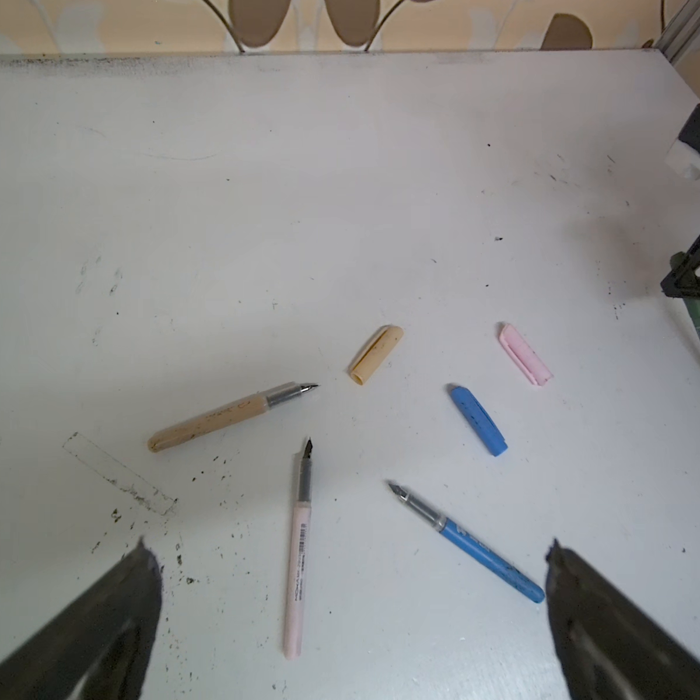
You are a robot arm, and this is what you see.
Relative to the gripper, the green pen near x=695, y=304 is on the right.
In the photo, the green pen near x=695, y=304 appears, relative to the blue pen near x=423, y=508, more to the right.
The translation of the blue cap near x=469, y=406 that puts it where the green pen near x=695, y=304 is, in camera coordinates, is 22.2 centimeters to the right, 8.1 centimeters up and 4.9 centimeters forward.
